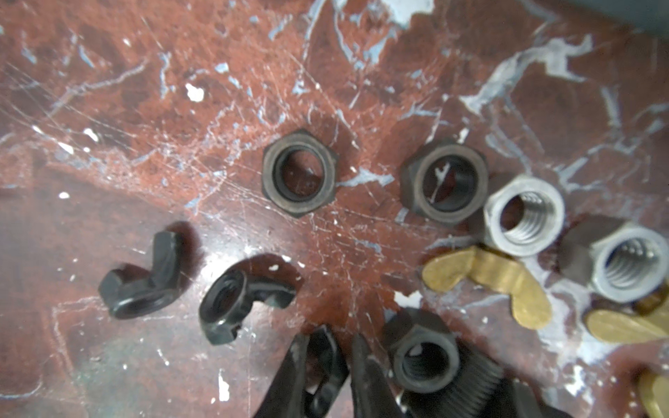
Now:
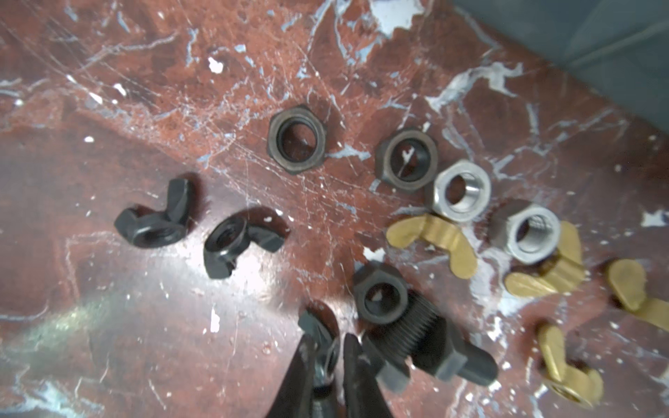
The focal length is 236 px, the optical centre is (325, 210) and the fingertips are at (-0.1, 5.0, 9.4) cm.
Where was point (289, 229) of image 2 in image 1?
[300, 277]
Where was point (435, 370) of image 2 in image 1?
out of view
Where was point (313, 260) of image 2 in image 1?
[332, 311]
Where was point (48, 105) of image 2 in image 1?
[17, 161]
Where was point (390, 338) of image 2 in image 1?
[440, 411]
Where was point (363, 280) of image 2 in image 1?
[400, 339]
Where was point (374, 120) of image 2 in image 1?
[395, 134]
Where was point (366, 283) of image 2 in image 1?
[404, 343]
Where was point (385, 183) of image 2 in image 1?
[417, 213]
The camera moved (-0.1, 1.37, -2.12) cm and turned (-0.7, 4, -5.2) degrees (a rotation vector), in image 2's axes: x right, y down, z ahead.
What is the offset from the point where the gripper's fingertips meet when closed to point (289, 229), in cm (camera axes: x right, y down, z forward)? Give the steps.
Match in image 1: (300, 277)
Lens distortion: small
Corrected for the turn = (300, 277) rotated by (0.7, -4, 5.2) degrees = (277, 271)
Parallax in y = 271 - 229 = 42 px
Pixels from centre = 271 - 210 = 61 px
Depth = (focal length × move down - pixels from centre × move ahead) / parallax = (236 × 1.37 - 61 × (-2.12)) / 42 = (323.32 - (-129.32)) / 42 = 452.64 / 42 = 10.8 cm
Right of the camera = (x - centre x) × depth / focal length = (289 - 325) × 10.8 / 236 = -1.6 cm
Down from the camera = (y - centre y) × depth / focal length = (229 - 210) × 10.8 / 236 = 0.9 cm
Offset = (right, down, depth) - fingertips = (-1.6, 0.9, 10.8) - (-0.1, 5.0, 9.4) = (-1.5, -4.1, 1.4) cm
Between the fingers? no
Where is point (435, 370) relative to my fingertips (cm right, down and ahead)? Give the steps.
Match in image 1: out of view, so can't triangulate
Estimated depth ≈ 10.2 cm
Right of the camera ≈ 4.8 cm
Down from the camera ≈ 6.5 cm
Offset = (right, down, depth) - fingertips = (4.8, 6.5, 10.2) - (-0.1, 5.0, 9.4) = (4.9, 1.5, 0.8) cm
Between the fingers? maybe
